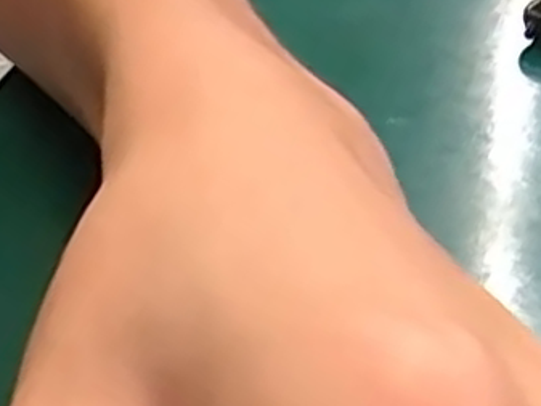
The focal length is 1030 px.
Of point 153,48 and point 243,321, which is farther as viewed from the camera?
point 153,48

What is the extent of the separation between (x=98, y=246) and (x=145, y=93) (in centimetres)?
4.6

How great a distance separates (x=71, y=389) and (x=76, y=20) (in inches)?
4.69

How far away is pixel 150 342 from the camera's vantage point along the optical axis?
121 mm

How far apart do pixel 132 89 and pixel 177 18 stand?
0.073 ft

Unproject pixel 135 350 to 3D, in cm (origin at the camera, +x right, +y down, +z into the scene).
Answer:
(-1.6, 1.7, 12.2)

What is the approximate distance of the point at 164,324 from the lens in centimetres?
12.0

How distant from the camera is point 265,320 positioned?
109 mm

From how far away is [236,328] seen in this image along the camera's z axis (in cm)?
11.1

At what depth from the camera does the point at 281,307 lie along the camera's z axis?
4.26 inches

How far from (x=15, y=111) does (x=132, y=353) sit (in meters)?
0.20

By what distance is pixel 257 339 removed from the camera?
0.11 m

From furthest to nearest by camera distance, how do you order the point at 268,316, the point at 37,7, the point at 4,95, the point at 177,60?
1. the point at 4,95
2. the point at 37,7
3. the point at 177,60
4. the point at 268,316

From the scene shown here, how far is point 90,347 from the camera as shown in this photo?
4.99 inches

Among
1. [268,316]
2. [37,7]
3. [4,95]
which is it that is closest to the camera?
[268,316]

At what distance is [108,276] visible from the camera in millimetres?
135

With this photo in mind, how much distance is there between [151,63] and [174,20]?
0.053 ft

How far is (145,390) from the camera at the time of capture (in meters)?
0.12

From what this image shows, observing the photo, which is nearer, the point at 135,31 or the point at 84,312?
the point at 84,312

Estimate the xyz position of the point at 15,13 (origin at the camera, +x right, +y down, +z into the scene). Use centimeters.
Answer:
(-6.4, -4.8, 26.8)

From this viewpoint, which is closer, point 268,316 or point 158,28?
point 268,316

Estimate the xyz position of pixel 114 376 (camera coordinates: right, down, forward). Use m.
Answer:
(-0.018, 0.020, 0.123)
